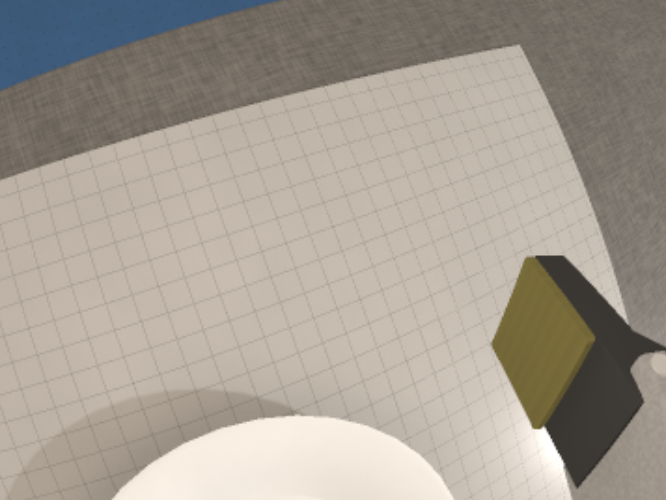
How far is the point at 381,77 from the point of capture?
0.252m

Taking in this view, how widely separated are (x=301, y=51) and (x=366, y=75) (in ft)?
0.117

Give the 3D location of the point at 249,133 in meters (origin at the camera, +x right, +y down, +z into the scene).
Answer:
(-0.037, -0.053, 0.224)

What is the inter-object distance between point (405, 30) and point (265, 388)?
0.655ft

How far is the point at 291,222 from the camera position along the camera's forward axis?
0.224 metres

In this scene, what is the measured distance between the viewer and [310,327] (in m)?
0.219

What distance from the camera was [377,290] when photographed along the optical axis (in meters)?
0.232

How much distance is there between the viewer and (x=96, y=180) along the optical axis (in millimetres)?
198

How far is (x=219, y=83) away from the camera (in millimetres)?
224

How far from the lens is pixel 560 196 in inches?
11.03

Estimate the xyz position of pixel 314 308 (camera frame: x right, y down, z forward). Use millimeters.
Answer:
(-8, 25, 221)

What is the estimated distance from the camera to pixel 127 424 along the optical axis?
0.616 feet

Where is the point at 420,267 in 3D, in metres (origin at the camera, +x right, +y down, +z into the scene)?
(0.042, 0.009, 0.241)

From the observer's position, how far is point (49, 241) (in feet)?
0.616
